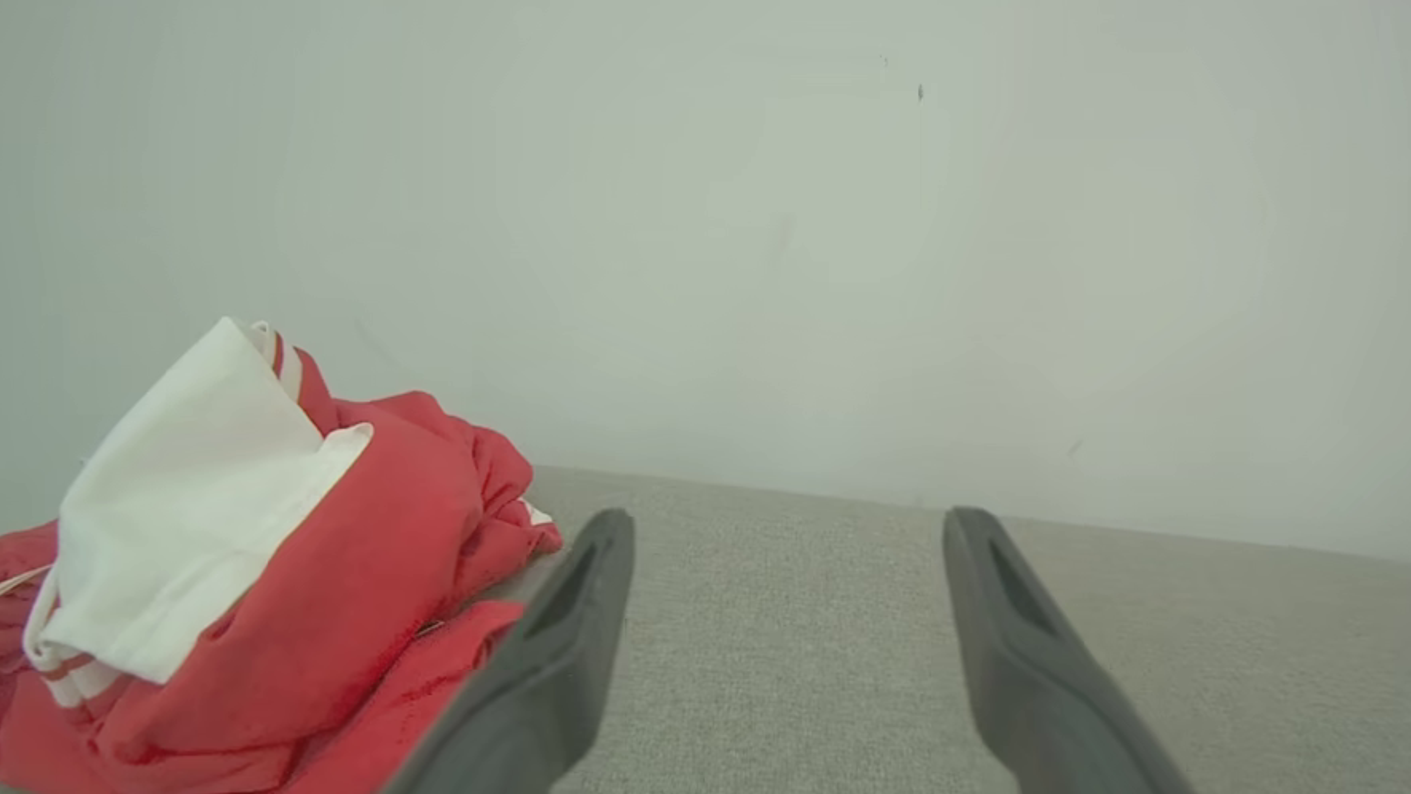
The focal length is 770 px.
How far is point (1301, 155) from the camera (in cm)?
55.4
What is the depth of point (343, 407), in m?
0.325
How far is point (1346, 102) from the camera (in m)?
0.539
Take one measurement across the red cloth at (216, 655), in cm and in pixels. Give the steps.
Actual size ≈ 21.9 cm
Endpoints: (27, 790), (513, 447)
Size in pixels = √((513 − 27)² + (790 − 447)²) = 595 px
